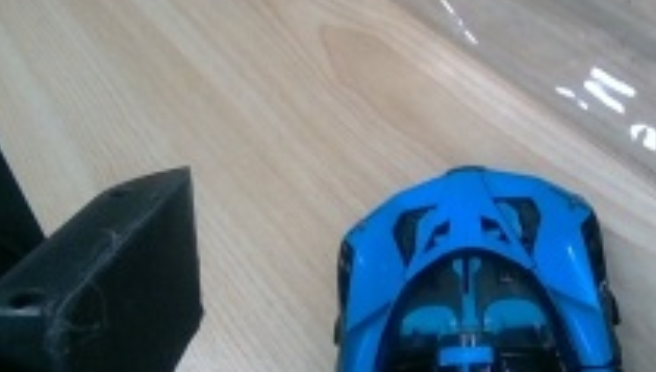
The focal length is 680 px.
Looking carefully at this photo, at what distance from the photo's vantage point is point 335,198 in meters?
0.22

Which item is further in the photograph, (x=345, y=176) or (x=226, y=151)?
(x=226, y=151)

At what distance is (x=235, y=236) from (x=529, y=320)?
10.4 cm

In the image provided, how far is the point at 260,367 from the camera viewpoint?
0.19 metres

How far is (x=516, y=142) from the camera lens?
208 millimetres

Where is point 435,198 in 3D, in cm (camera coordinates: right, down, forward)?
(2.9, 0.3, 18.1)

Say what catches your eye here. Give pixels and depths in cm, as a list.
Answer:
- toy car [485,351]: 13.9 cm

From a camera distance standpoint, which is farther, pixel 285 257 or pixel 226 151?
pixel 226 151

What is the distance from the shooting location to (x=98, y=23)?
0.31m

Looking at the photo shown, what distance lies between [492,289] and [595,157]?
0.214ft

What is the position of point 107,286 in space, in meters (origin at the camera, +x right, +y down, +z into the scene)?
(-0.023, 0.011, 0.075)

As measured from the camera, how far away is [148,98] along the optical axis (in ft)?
0.90

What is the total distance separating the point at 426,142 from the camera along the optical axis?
0.719 feet

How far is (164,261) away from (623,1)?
20.0 centimetres

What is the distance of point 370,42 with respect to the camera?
253 millimetres

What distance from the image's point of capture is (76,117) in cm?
28.0

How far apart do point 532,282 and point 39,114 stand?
0.716ft

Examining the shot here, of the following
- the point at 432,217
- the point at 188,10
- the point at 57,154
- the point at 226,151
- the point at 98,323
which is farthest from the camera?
the point at 188,10
